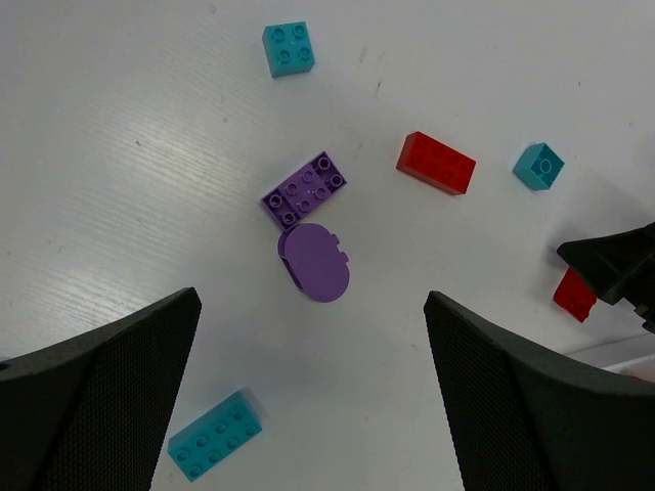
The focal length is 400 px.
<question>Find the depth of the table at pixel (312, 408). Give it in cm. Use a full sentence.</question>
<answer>The estimated depth of the table at pixel (312, 408) from the camera is 33.7 centimetres.</answer>
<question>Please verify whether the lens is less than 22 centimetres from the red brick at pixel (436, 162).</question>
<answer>Nope</answer>
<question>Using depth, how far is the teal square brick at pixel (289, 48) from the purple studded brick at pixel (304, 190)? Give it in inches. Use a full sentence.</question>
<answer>The distance separating the teal square brick at pixel (289, 48) and the purple studded brick at pixel (304, 190) is roughly 4.2 inches.</answer>
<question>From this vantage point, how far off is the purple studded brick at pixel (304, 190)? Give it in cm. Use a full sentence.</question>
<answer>The purple studded brick at pixel (304, 190) is at a depth of 30.5 centimetres.</answer>
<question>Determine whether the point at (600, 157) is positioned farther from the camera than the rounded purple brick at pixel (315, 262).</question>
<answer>Yep</answer>
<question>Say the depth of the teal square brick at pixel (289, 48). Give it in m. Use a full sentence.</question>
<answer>Relative to the camera, the teal square brick at pixel (289, 48) sits at a depth of 0.295 metres.</answer>
